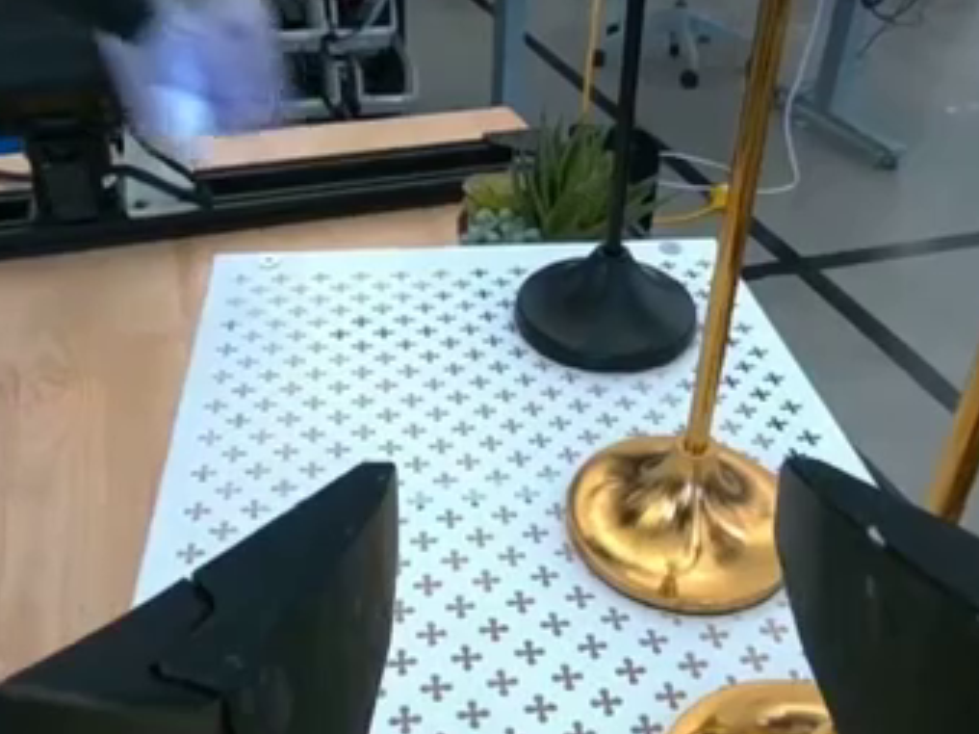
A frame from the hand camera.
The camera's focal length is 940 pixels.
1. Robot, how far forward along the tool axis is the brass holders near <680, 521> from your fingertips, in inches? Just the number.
4.9
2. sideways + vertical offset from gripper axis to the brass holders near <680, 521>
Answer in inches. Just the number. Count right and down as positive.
[+1.5, +3.2]
